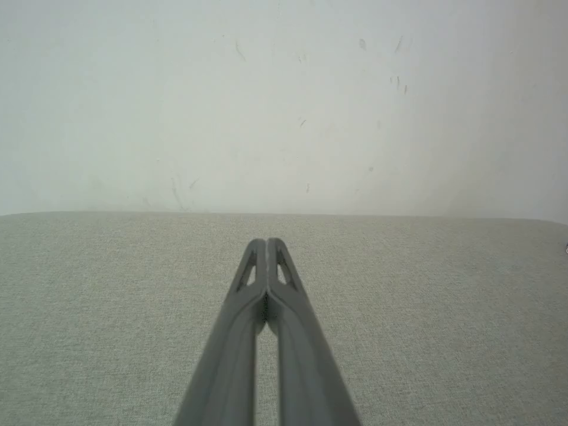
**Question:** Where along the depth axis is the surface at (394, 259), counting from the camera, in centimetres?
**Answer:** From the viewpoint of this photo, the surface at (394, 259) is 36.6 cm away.

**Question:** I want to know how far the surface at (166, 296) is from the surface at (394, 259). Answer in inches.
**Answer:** The 3D distance between the surface at (166, 296) and the surface at (394, 259) comes to 10.4 in.

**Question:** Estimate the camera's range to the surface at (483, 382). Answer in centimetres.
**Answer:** The surface at (483, 382) appears at a camera distance of 23.0 cm.

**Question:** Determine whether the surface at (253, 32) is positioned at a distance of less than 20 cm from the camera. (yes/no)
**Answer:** No

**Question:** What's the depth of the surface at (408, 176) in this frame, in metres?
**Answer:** The distance from the camera to the surface at (408, 176) is 0.626 m.

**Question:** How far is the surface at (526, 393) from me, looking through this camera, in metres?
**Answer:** The camera sees the surface at (526, 393) at a depth of 0.225 m.

